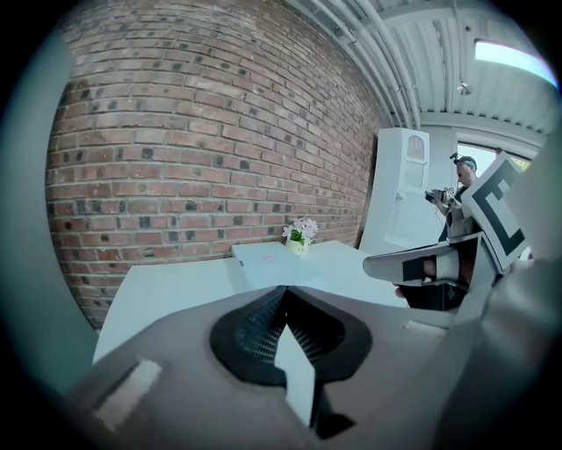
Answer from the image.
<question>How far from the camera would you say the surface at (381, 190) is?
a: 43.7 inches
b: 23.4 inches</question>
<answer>a</answer>
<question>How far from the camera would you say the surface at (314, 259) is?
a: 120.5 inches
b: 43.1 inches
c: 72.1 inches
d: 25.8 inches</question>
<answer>d</answer>
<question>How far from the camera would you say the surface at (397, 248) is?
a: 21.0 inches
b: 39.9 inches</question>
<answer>b</answer>
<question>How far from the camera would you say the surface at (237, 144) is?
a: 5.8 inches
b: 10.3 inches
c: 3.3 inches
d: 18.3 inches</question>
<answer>d</answer>
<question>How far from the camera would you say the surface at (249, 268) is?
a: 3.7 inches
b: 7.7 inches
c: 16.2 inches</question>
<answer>c</answer>
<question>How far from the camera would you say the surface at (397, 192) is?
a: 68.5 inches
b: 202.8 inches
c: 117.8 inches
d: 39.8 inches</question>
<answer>d</answer>
